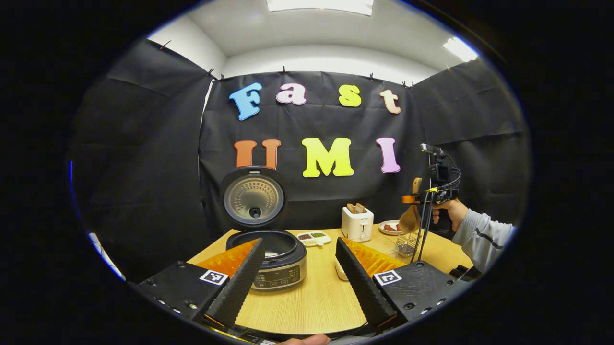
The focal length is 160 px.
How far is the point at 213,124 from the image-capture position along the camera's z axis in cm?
89.0

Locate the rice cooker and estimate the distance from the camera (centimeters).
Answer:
(268, 261), 28.4 centimeters

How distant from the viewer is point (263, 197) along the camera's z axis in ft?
1.516

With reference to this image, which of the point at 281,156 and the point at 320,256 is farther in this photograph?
the point at 281,156

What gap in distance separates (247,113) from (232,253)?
1.036 meters

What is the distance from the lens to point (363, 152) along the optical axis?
953 mm

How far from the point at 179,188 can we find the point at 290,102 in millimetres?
957

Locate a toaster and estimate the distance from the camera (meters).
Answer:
(358, 223), 0.588 meters

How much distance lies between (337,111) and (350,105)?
0.123m

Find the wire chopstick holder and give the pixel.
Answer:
(408, 244)

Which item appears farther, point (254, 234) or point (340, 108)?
point (340, 108)

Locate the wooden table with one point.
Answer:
(312,302)

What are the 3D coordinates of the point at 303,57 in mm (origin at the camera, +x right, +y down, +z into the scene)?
(-25, -1207, 1023)

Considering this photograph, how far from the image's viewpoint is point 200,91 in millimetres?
760

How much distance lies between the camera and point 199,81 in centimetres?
71.8

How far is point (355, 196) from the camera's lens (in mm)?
924

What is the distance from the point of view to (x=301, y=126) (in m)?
0.941

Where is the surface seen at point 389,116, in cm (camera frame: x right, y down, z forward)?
(63.3, -48.7, 96.4)

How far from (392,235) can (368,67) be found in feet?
5.092

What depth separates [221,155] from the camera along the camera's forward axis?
88.5cm
